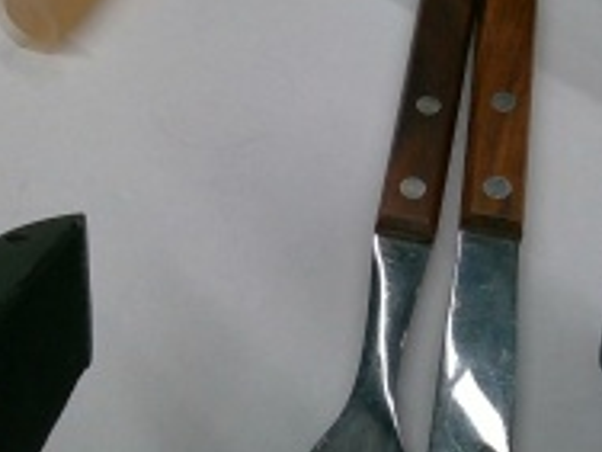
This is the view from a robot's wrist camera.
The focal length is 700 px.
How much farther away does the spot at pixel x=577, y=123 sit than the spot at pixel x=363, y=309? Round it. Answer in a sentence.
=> The spot at pixel x=577, y=123 is more remote from the camera than the spot at pixel x=363, y=309 by 0.03m.
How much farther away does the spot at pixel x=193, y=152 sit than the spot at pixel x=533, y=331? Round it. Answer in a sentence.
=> The spot at pixel x=193, y=152 is more remote from the camera than the spot at pixel x=533, y=331 by 0.03m.
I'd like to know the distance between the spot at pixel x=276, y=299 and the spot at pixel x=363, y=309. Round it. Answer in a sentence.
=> The segment joining the spot at pixel x=276, y=299 and the spot at pixel x=363, y=309 has a length of 0.02m.
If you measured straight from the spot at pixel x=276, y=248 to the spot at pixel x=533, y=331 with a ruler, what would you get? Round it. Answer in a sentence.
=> The segment joining the spot at pixel x=276, y=248 and the spot at pixel x=533, y=331 has a length of 0.06m.
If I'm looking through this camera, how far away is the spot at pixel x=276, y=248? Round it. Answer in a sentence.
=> Seen from the camera, the spot at pixel x=276, y=248 lies at a depth of 0.16m.
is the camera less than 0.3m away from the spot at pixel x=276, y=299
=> Yes
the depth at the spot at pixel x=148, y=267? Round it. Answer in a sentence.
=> The spot at pixel x=148, y=267 is at a depth of 0.15m.
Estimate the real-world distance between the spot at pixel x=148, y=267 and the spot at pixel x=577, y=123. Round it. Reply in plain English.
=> Straight-line distance, the spot at pixel x=148, y=267 to the spot at pixel x=577, y=123: 0.11m.
